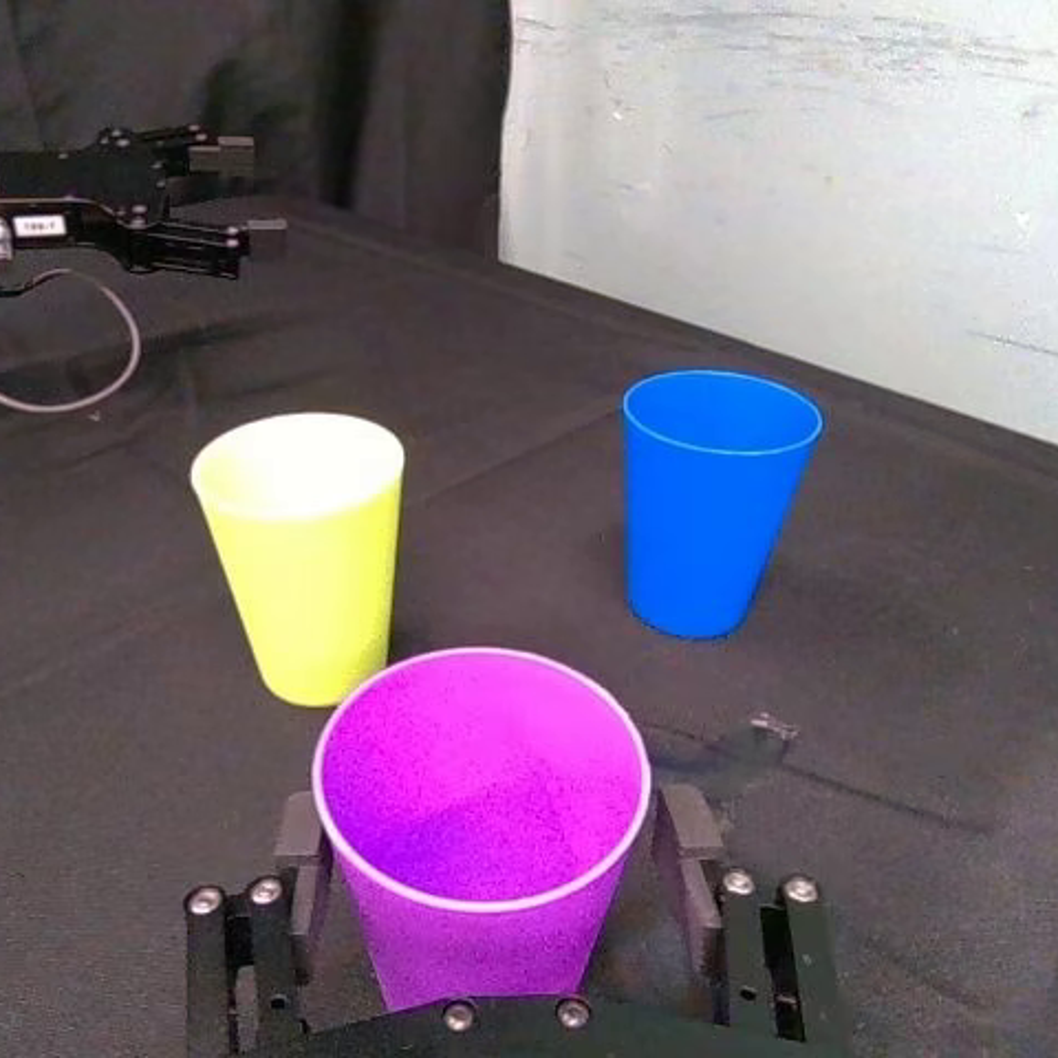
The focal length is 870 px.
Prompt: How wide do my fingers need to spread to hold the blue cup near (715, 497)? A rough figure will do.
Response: 5 centimetres

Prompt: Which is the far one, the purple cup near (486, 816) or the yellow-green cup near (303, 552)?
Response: The yellow-green cup

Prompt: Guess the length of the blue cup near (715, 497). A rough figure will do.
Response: 10 centimetres

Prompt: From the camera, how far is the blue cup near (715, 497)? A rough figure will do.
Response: 27 centimetres

